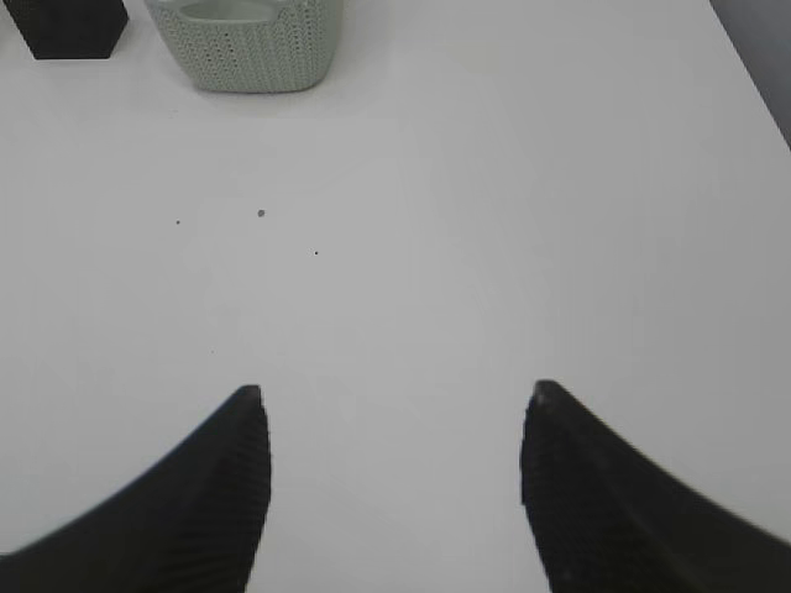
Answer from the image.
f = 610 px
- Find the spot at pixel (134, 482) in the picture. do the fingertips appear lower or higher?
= Higher
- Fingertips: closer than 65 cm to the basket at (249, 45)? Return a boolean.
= True
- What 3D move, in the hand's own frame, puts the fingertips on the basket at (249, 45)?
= Left by 10.6 cm, up by 3.7 cm, forward by 42.0 cm
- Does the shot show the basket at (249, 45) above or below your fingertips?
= Above
